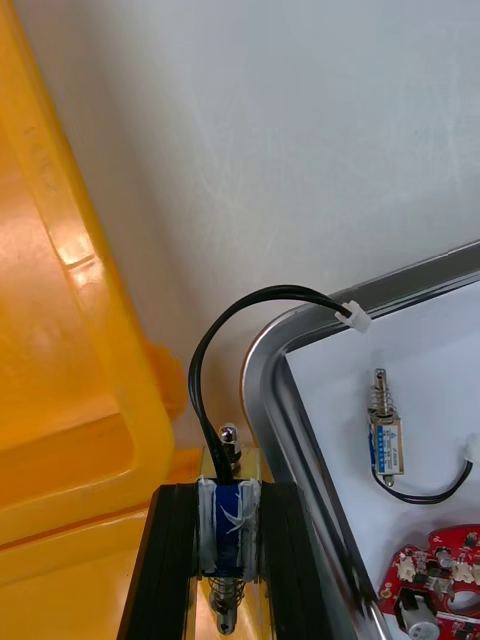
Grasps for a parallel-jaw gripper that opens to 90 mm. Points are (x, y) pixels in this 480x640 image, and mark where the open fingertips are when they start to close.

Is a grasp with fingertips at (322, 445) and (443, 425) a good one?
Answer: Yes

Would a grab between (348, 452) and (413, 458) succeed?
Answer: Yes

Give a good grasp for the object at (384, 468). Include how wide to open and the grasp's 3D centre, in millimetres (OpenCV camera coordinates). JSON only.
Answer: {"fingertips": [[345, 437], [416, 435]], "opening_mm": 37, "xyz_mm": [79, 66, 206]}

